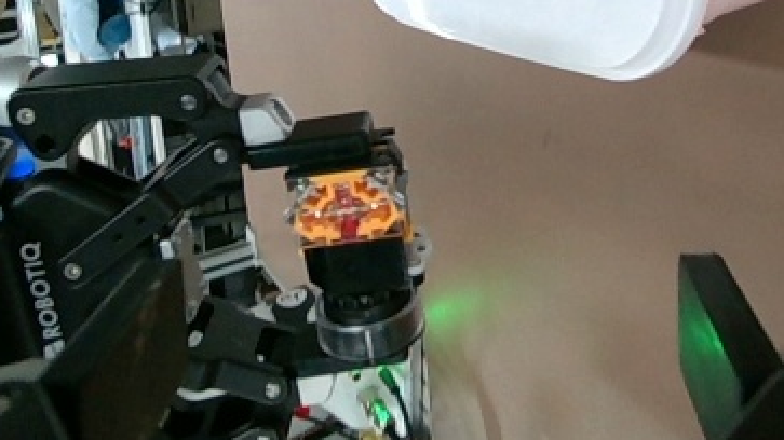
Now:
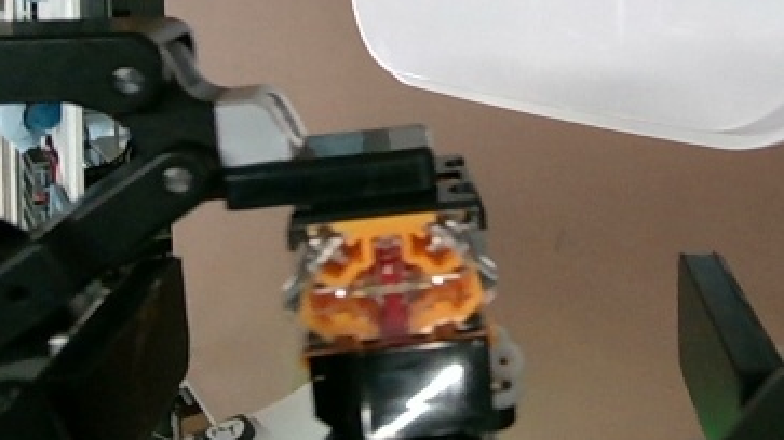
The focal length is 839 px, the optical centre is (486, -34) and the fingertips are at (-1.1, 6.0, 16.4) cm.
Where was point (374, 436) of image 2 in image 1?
[342, 291]
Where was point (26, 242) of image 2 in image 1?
[141, 192]
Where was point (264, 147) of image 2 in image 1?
[269, 134]
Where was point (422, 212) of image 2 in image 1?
[359, 169]
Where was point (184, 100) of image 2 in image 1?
[221, 109]
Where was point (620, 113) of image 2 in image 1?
[543, 51]
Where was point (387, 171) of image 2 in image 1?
[339, 145]
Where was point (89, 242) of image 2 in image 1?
[176, 192]
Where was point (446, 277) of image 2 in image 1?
[378, 204]
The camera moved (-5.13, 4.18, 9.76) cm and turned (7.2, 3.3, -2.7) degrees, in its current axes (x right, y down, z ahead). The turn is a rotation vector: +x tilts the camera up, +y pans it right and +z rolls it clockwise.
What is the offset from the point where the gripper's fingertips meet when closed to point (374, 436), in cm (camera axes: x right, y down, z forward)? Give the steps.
Match in image 1: (342, 291)
Lens distortion: small
Without the rotation = (342, 291) rotated by (-7.2, -3.3, 2.7) degrees = (263, 415)
Parallax in x = 263 - 374 = -111 px
Pixels from centre = 263 - 486 = -223 px
Depth = (focal length × move right - pixels from centre × move ahead) / parallax = (839 × (-5.13) - (-223) × 9.76) / (-111) = (-4304.07 - (-2176.48)) / (-111) = -2127.59 / (-111) = 19.2 cm
Right of the camera = (x - centre x) × depth / focal length = (374 - 486) × 19.2 / 839 = -2.6 cm
Down from the camera = (y - centre y) × depth / focal length = (436 - (-34)) × 19.2 / 839 = 10.8 cm
From the fingertips = (right, down, depth) - fingertips = (-2.6, 10.8, 19.2) - (-1.1, 6.0, 16.4) = (-1.5, 4.8, 2.8) cm
Between the fingers? no
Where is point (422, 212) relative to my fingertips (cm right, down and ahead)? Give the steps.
Match in image 1: (359, 169)
Lens distortion: small
Without the rotation = (359, 169) rotated by (-7.2, -3.3, 2.7) degrees = (290, 280)
Parallax in x = 290 - 422 = -132 px
Pixels from centre = 290 - 486 = -196 px
Depth = (focal length × move right - pixels from centre × move ahead) / parallax = (839 × (-5.13) - (-196) × 9.76) / (-132) = (-4304.07 - (-1912.96)) / (-132) = -2391.11 / (-132) = 18.1 cm
Right of the camera = (x - centre x) × depth / focal length = (422 - 486) × 18.1 / 839 = -1.4 cm
Down from the camera = (y - centre y) × depth / focal length = (212 - (-34)) × 18.1 / 839 = 5.3 cm
From the fingertips = (right, down, depth) - fingertips = (-1.4, 5.3, 18.1) - (-1.1, 6.0, 16.4) = (-0.3, -0.7, 1.7) cm
Between the fingers? no
